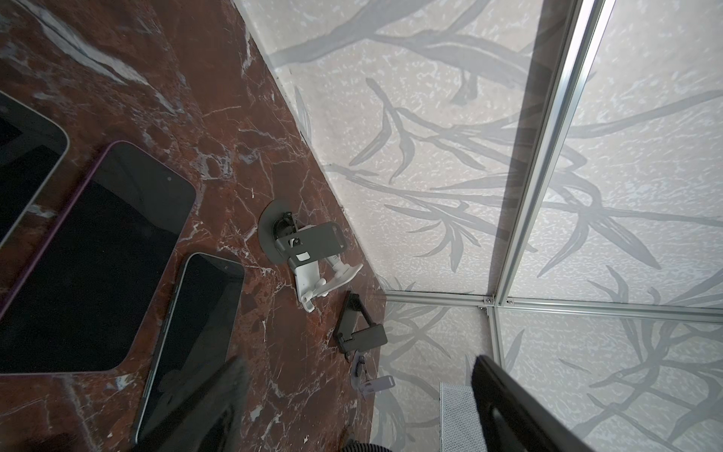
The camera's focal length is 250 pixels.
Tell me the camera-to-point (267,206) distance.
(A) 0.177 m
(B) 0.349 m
B
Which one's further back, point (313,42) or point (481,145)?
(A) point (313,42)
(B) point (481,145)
B
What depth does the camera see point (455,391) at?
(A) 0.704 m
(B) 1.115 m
A
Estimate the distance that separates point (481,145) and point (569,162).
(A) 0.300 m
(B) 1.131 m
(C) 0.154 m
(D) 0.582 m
C
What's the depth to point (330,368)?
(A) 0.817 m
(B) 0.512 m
B
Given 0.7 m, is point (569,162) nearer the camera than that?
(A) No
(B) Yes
B
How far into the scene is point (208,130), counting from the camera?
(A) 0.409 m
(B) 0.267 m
B
